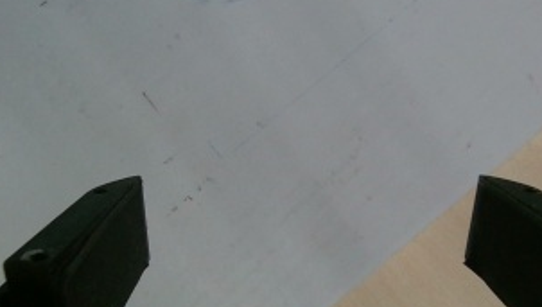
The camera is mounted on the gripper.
Distance of the surface at (489,83) relative to the surface at (379,288)?
16.2 centimetres

Distance of the surface at (51,97) relative to the surface at (38,119)?
1.6 centimetres

Distance of the surface at (279,241) relative to the surface at (350,22)?
15.4 centimetres

So how far away from us is the surface at (279,241) in this picture?
25.6 centimetres

